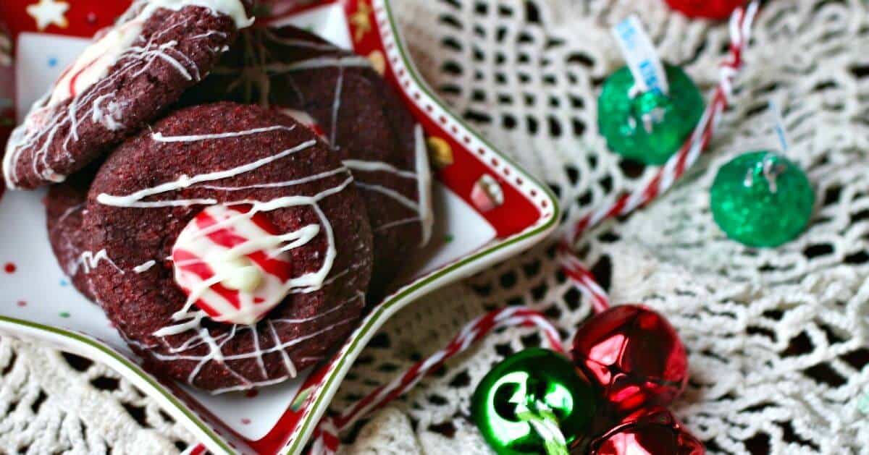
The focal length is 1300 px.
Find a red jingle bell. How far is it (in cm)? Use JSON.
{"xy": [631, 358], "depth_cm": 27.8}
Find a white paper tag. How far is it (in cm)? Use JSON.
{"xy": [640, 56], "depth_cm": 31.8}
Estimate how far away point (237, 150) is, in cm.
26.3
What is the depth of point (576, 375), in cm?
27.7
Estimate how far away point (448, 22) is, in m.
0.347
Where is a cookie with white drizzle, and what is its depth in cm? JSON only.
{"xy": [230, 246], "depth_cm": 26.2}
